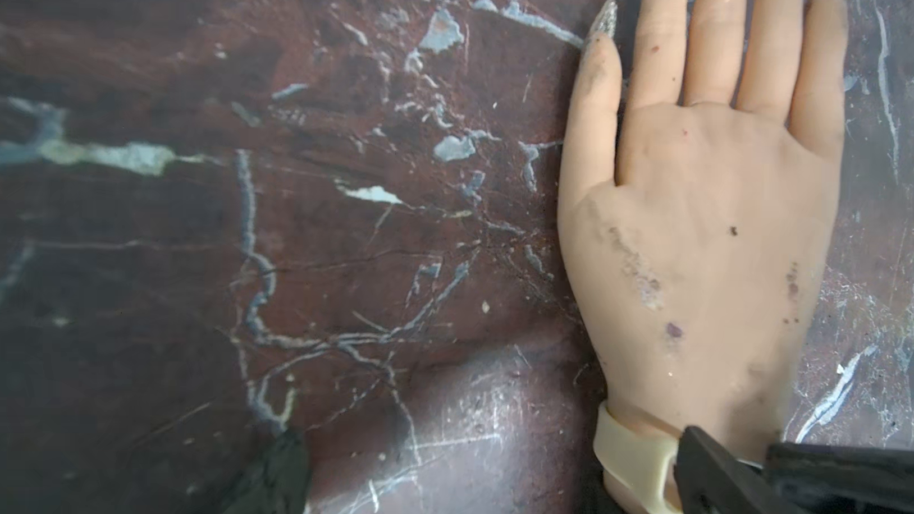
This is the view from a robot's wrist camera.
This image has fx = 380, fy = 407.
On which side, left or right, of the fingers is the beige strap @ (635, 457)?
right

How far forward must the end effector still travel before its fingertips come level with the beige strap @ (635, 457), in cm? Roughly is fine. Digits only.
1

